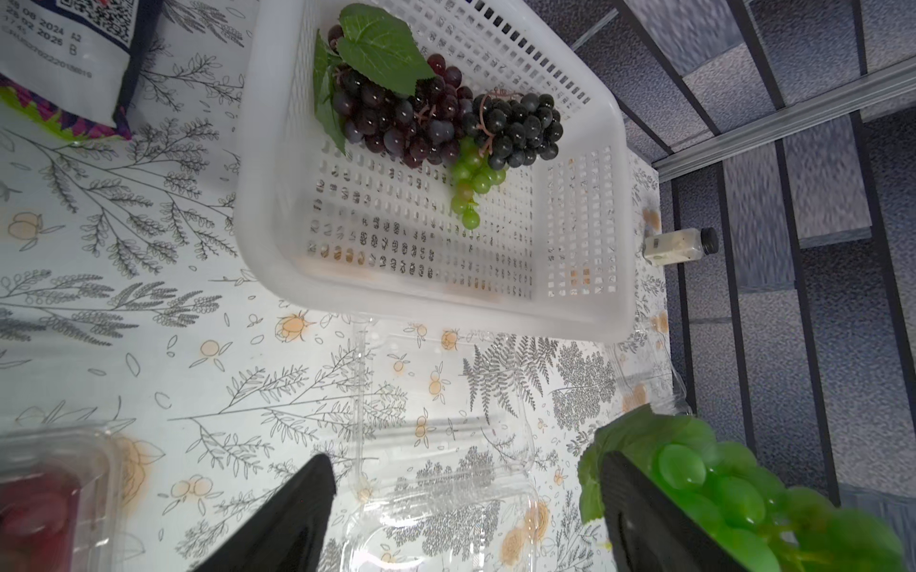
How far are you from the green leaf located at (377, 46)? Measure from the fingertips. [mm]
264 mm
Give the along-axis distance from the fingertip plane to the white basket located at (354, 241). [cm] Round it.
19 cm
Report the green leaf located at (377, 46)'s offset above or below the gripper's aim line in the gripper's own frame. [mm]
127 mm up
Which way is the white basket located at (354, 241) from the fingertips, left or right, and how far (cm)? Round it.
9 cm left
